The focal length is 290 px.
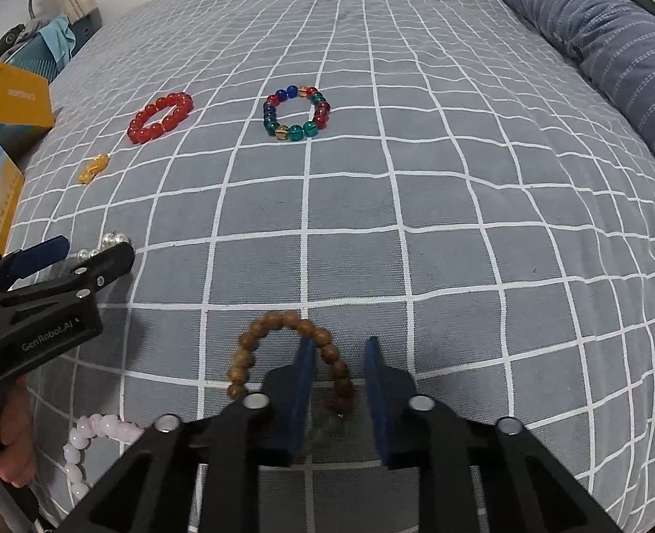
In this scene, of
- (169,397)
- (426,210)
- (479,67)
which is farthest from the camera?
(479,67)

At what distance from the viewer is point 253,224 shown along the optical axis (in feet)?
0.49

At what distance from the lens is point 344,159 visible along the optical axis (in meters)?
0.17

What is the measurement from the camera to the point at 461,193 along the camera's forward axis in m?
0.15

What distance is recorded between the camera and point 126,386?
0.12m

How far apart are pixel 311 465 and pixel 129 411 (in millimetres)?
95

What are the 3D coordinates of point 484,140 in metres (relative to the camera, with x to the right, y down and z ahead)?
(0.111, -0.091, 0.173)

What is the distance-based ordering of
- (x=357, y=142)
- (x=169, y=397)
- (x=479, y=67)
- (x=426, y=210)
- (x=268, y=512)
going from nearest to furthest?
(x=268, y=512) → (x=169, y=397) → (x=426, y=210) → (x=357, y=142) → (x=479, y=67)

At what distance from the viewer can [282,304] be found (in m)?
0.13

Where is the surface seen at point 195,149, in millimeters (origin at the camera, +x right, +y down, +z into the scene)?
(-96, -85, 184)

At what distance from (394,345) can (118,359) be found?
0.468 ft

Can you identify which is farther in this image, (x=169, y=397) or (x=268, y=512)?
(x=169, y=397)

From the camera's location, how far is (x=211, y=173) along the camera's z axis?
6.67 inches

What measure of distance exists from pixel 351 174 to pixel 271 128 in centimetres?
7.1

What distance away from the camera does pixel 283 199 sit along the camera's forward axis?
15.5 cm

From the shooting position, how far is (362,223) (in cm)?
14.7

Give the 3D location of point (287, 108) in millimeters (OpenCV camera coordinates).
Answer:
(-32, -122, 202)

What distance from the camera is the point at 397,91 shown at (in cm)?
20.6

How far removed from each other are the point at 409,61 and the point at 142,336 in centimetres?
33.3

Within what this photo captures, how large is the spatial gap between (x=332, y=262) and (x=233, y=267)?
1.92 inches

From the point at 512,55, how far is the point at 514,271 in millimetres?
407

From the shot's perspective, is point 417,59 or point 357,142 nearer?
point 357,142
